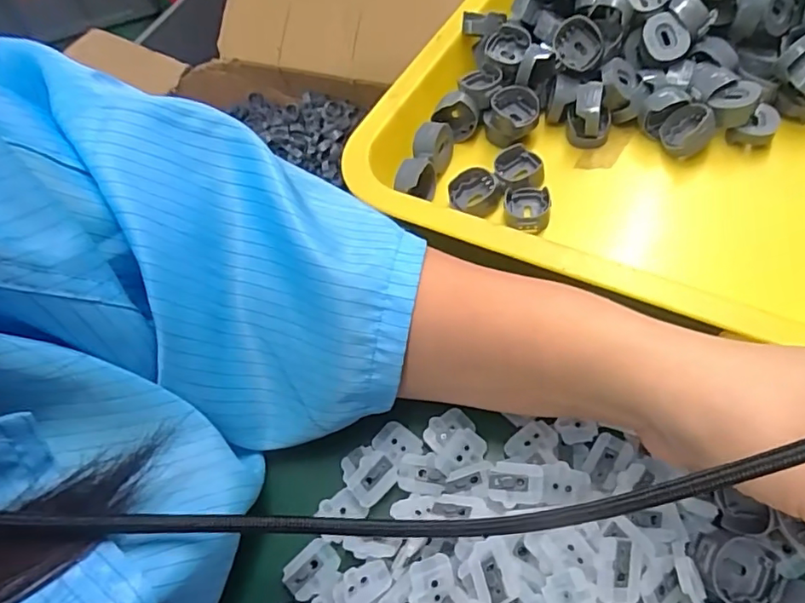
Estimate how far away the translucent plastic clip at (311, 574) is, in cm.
22.1
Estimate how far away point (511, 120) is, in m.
0.318
